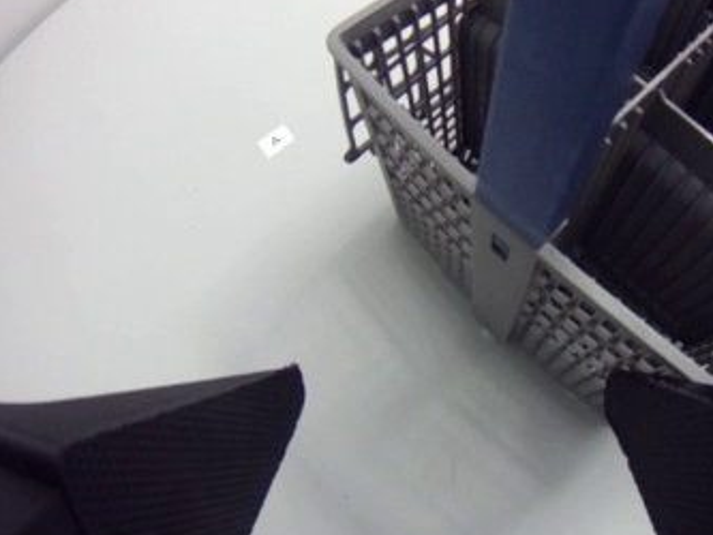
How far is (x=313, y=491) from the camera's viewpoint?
0.651 feet

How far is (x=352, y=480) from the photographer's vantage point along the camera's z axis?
0.197 meters

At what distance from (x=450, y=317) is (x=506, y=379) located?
0.121ft

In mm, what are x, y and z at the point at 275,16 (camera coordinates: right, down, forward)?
(-64, -173, 304)

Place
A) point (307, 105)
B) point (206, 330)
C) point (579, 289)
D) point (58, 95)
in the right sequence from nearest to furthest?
point (579, 289)
point (206, 330)
point (307, 105)
point (58, 95)

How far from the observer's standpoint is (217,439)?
0.081 m

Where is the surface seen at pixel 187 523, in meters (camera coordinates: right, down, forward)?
(-0.030, 0.042, 0.070)

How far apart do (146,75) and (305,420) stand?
265 millimetres

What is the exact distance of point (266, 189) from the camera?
25.4 centimetres

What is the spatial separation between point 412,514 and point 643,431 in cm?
12.7

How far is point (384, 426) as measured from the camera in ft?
0.660

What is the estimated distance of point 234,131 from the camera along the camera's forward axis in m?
0.274

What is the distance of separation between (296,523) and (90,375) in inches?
5.59

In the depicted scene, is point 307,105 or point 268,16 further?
point 268,16

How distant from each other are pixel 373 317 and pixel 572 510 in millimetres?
123

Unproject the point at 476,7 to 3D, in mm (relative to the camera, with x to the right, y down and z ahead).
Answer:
(37, -89, 144)

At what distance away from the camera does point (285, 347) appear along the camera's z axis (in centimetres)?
22.3

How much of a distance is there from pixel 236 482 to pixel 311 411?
126mm

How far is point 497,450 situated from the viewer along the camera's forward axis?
7.37 inches

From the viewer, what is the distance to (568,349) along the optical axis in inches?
5.61

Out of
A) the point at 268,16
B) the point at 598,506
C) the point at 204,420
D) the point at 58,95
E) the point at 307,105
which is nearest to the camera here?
the point at 204,420

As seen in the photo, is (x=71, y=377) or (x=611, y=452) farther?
(x=71, y=377)
